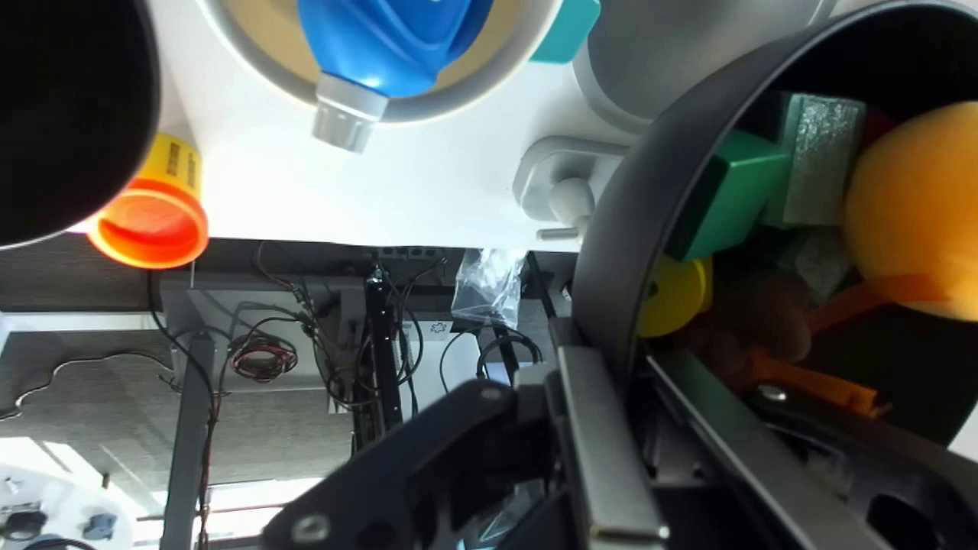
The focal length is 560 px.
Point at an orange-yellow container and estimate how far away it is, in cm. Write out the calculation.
Position in the image: (153, 214)
Opposite edges: (125, 263), (200, 166)
Apparent size = √((200 - 125)² + (263 - 166)²) = 123 px
True size ≈ 6.0 cm
Distance = focal length × true size / apparent size = 560 × 6.0 / 123 = 27.3 cm
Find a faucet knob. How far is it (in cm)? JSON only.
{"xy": [572, 200], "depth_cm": 34.0}
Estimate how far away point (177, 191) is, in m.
0.258
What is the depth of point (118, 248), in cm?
26.6
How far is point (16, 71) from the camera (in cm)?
22.4
